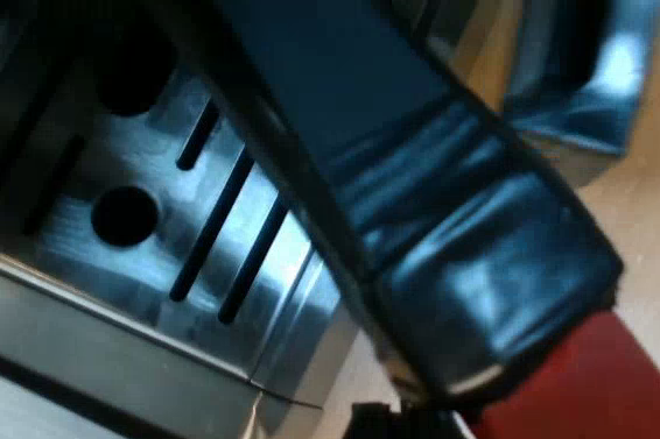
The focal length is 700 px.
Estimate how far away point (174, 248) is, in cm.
20.9
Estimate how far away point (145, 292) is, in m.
0.21
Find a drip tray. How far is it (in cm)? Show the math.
Position in the image: (167, 291)
Opposite edges: (177, 61), (177, 433)
Size in pixels = 433 − 61 = 372 px
True size ≈ 11.2 cm
Depth = focal length × true size / size in pixels = 700 × 11.2 / 372 = 21.1 cm
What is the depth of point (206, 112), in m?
0.21
